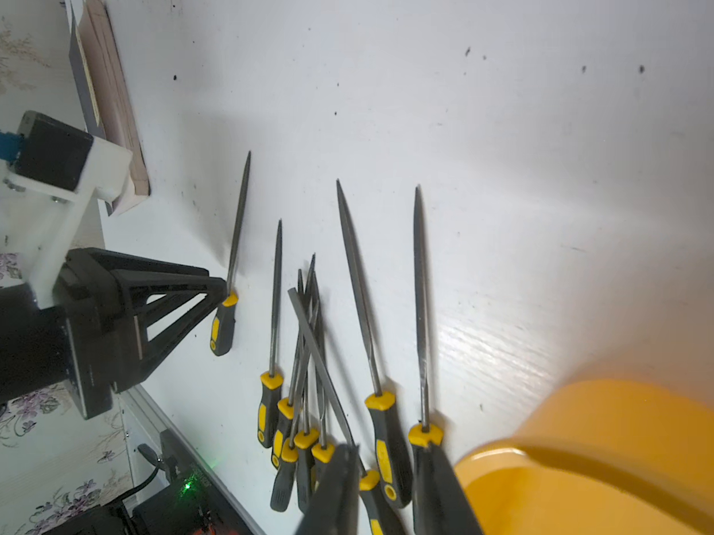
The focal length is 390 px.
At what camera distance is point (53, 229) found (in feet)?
0.712

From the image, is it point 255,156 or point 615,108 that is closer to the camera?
point 615,108

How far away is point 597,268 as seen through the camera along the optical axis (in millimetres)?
133

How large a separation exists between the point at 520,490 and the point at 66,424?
2.400 feet

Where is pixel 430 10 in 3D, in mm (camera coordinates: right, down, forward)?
(31, -100, 154)

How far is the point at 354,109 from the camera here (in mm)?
193

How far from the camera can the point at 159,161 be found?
369 mm

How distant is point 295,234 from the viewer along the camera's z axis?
250 millimetres

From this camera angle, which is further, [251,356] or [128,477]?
[128,477]

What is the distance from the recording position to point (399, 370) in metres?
0.213

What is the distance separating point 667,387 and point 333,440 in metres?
0.203

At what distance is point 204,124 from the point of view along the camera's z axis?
298mm

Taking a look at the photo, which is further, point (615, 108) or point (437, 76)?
point (437, 76)

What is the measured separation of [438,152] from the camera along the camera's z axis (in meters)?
0.166

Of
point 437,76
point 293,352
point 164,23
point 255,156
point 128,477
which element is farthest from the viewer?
point 128,477

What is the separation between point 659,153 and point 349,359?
0.182 metres

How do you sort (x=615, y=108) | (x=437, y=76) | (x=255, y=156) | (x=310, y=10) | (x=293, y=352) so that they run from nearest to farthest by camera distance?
(x=615, y=108) < (x=437, y=76) < (x=310, y=10) < (x=255, y=156) < (x=293, y=352)

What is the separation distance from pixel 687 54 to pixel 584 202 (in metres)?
0.048

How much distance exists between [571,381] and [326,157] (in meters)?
0.156

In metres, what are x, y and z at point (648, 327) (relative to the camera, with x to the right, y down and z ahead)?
(0.099, 0.019, 0.126)

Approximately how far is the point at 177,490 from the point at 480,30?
51.1 cm

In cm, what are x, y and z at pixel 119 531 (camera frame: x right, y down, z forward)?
(-23.9, 24.8, 42.0)

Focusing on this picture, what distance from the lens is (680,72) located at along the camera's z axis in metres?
0.105
